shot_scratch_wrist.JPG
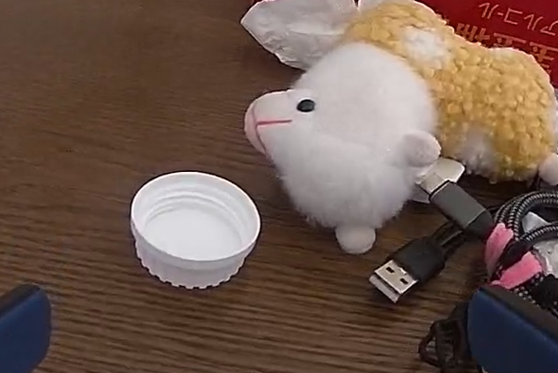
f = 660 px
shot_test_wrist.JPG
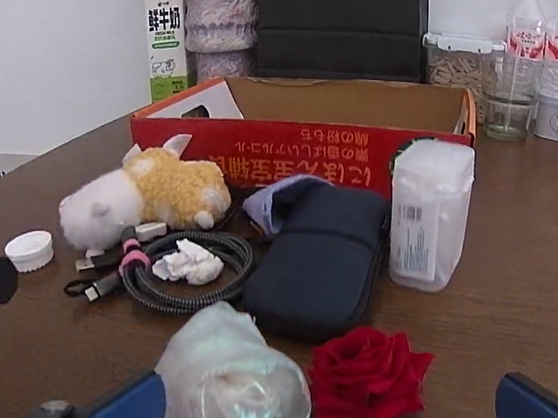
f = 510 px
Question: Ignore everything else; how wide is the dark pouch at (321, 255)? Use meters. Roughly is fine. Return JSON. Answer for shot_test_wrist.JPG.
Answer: {"answer_m": 0.07}

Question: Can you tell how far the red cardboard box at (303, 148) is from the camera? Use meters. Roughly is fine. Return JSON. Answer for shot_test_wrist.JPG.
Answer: {"answer_m": 0.44}

